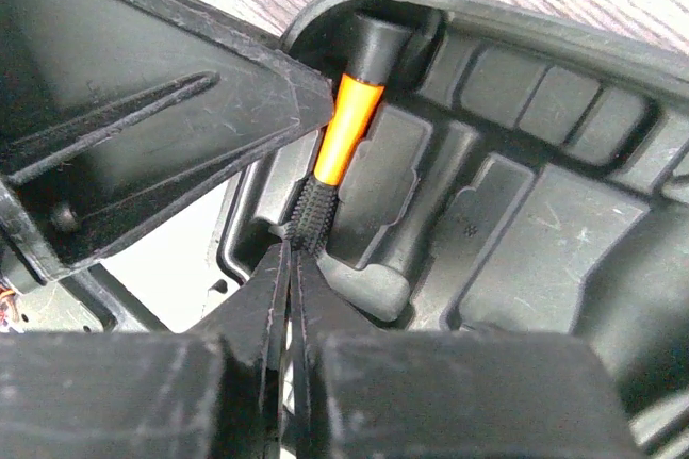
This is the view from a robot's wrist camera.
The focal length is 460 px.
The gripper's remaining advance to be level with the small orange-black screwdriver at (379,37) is 0.9 inches.
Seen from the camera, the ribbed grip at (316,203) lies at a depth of 5.4 inches.
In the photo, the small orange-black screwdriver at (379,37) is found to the right of the gripper.
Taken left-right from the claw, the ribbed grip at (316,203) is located 0.3 inches to the right.
